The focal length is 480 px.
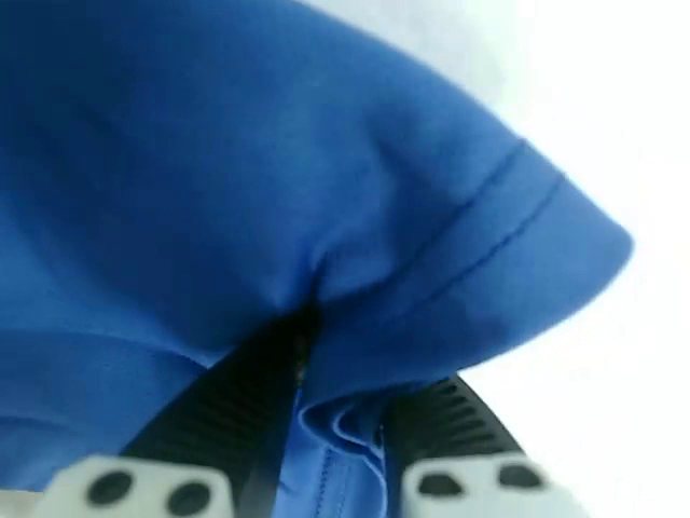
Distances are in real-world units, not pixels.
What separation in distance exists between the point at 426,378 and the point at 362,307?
2.4cm

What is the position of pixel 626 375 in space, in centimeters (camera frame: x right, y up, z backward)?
(7.6, -3.2, -13.7)

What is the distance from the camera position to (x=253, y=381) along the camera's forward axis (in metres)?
0.102

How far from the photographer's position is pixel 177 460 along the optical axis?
80 millimetres

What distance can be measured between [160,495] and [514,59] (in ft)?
0.319

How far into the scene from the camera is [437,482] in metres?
0.076

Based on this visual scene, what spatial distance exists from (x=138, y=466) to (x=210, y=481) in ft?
0.039

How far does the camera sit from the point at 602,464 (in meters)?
0.164

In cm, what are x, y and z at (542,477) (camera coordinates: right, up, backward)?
(2.9, -3.4, -7.6)

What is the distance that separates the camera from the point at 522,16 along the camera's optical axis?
0.091 metres

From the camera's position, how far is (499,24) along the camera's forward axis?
93 millimetres

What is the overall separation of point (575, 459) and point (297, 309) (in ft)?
0.368

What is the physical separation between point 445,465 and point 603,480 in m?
0.126

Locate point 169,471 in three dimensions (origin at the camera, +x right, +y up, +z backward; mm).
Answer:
(-28, -32, -74)

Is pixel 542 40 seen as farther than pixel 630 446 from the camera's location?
No

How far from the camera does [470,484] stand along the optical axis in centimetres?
7.4

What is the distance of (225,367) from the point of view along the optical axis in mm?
106

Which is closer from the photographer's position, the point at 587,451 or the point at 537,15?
the point at 537,15

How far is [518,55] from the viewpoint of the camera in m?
0.095
